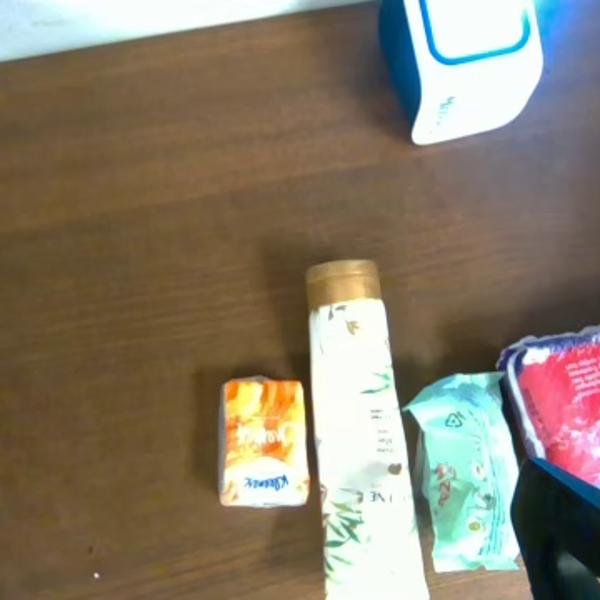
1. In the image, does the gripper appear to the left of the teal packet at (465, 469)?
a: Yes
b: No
a
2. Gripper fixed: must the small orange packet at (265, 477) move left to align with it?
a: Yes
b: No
a
